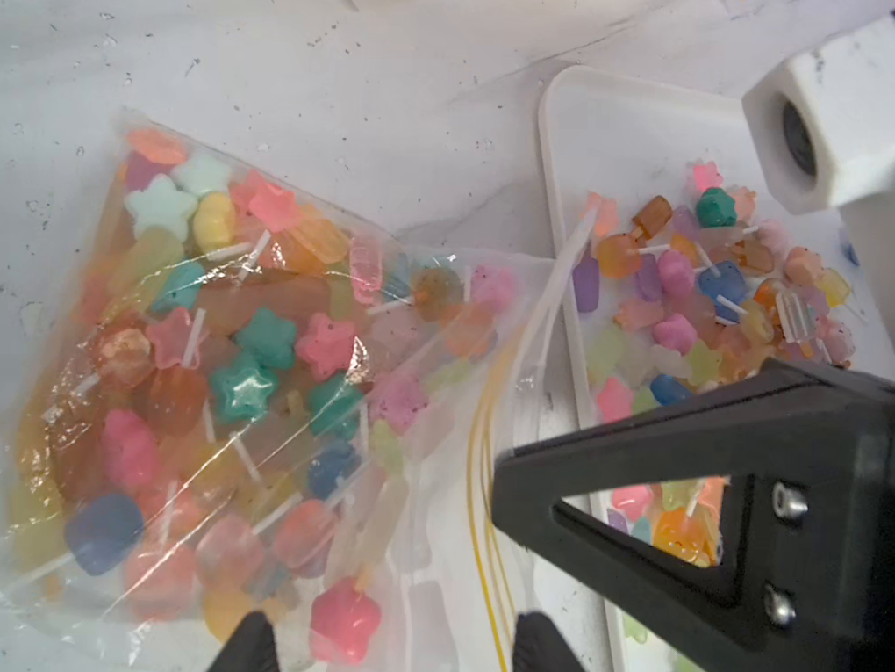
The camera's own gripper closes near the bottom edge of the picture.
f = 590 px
The distance separating the white tray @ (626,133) from the fingertips is 304mm.
Seen from the wrist camera, the ziploc bag @ (246,422) is offset from the fingertips by 56mm to the left.
Ignoring sideways offset, the ziploc bag @ (246,422) is ahead of the fingertips along the tool axis by 106mm.
